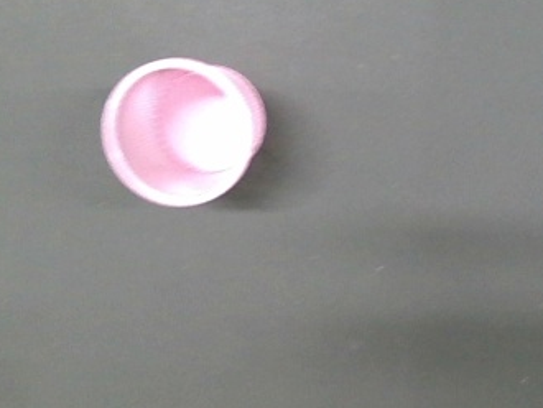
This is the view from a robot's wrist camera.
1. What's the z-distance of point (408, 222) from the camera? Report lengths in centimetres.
49.7 cm.
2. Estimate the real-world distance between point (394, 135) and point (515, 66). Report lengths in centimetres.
10.3 cm.
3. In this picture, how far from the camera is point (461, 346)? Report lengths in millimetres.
512 mm.
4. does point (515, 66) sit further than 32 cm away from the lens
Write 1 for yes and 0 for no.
1
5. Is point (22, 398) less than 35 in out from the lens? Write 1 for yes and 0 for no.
1
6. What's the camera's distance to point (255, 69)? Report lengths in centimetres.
48.7 cm.
